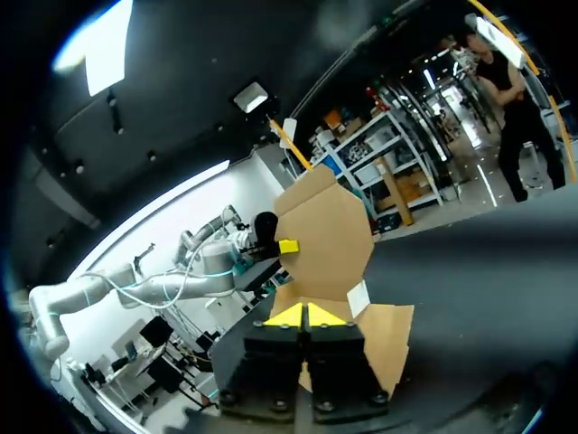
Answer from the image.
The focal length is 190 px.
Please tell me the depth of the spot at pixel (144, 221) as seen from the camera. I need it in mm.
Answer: I'd say 2418 millimetres.
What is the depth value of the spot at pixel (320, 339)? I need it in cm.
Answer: The camera is 6.8 centimetres from the spot at pixel (320, 339).
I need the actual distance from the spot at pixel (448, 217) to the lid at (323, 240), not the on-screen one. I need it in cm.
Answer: Straight line: 216.9 centimetres.
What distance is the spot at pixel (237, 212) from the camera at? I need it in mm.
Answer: Approximately 3351 millimetres.
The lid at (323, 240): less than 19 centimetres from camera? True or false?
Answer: False.
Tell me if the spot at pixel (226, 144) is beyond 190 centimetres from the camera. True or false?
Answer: True.
